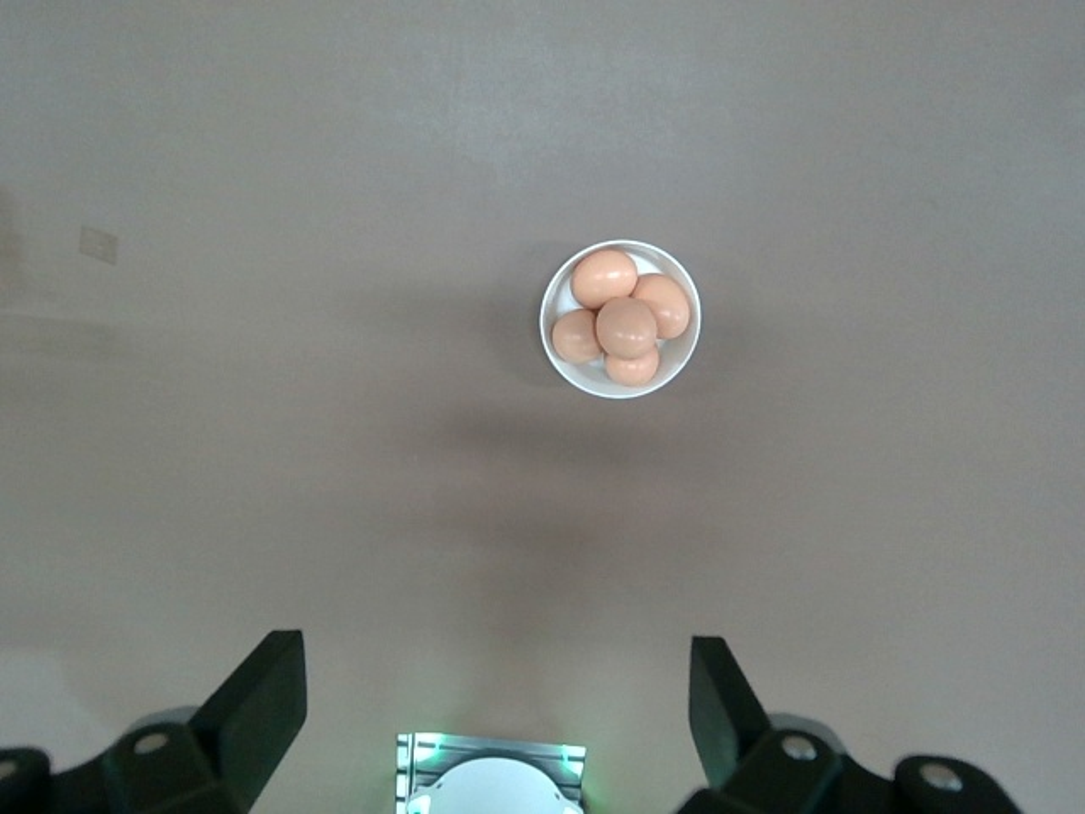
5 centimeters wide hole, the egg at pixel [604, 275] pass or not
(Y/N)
Y.
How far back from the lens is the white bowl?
50.7 centimeters.
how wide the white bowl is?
12.0 centimeters.
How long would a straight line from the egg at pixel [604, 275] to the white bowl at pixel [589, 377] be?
7.9 centimeters.
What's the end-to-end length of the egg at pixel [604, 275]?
5.1 centimeters.
